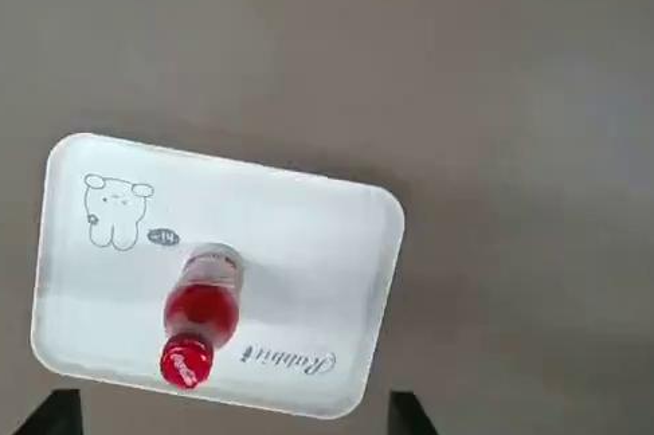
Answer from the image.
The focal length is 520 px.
fingertips → the white tray at <109, 344>: 35.6 cm
